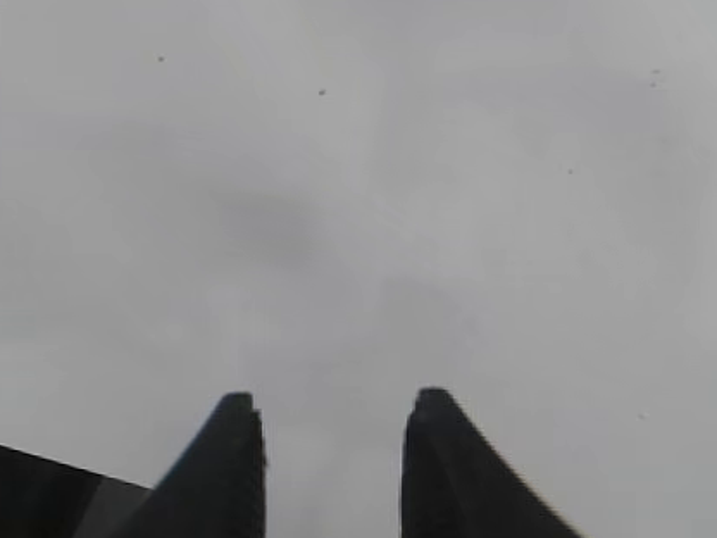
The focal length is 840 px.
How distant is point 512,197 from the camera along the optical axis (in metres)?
0.216

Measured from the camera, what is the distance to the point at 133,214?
0.716ft

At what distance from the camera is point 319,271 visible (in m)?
0.226

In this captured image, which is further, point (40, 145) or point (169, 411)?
point (169, 411)

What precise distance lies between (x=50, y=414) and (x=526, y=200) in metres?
0.149

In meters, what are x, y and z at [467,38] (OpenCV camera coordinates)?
(0.026, -0.054, 0.197)

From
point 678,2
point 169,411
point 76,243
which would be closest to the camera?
point 678,2

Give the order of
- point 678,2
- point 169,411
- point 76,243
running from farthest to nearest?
point 169,411 → point 76,243 → point 678,2

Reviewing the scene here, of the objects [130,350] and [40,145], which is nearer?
[40,145]

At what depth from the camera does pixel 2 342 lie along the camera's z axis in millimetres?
236

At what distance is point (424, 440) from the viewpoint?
0.332 ft

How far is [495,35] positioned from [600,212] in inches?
2.14

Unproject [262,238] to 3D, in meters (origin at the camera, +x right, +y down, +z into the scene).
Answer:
(-0.025, -0.008, 0.222)

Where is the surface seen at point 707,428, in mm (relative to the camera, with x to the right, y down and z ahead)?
(100, 46, 250)

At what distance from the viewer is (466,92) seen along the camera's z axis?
20.3 centimetres

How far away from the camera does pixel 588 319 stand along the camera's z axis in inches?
9.17

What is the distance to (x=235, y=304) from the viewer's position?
231 mm

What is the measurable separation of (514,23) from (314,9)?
0.152 feet

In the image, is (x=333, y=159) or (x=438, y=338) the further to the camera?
(x=438, y=338)

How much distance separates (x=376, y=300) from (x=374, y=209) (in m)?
0.027

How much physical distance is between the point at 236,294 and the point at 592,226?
95 mm

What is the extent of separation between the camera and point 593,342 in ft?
0.775

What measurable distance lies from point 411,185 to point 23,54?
3.90 inches
